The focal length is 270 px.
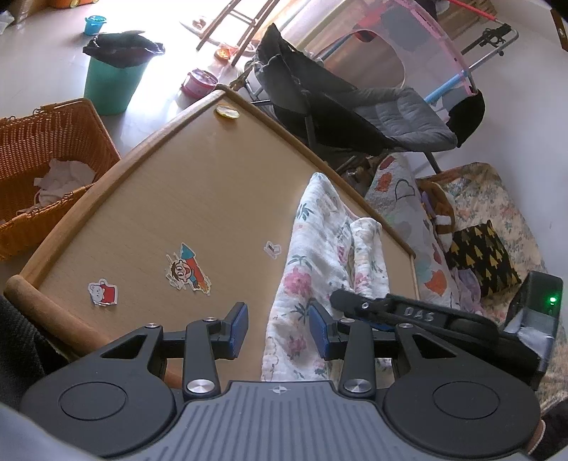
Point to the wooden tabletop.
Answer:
(185, 192)

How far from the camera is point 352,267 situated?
31.0 cm

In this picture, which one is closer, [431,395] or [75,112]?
[431,395]

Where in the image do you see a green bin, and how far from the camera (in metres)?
(114,85), 0.599 metres

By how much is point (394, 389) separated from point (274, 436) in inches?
1.27

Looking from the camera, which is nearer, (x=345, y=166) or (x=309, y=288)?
(x=309, y=288)

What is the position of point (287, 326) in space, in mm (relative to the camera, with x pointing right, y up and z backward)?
(6, -64, -207)

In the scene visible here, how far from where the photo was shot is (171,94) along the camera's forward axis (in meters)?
0.979

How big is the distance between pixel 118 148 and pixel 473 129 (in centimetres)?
184.0

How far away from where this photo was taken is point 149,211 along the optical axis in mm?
189

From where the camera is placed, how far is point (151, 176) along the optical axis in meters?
0.203

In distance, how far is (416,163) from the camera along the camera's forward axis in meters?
1.865

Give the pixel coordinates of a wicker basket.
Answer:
(53,170)

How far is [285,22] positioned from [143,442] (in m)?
2.236

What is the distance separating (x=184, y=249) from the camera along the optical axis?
19.5cm

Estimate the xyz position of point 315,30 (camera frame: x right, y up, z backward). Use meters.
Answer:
(0.187, 1.141, -1.050)

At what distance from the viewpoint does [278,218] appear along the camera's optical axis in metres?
0.286

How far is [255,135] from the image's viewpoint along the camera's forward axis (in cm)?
33.9

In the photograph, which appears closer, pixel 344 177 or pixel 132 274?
pixel 132 274

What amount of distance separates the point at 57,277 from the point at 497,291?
1468 mm
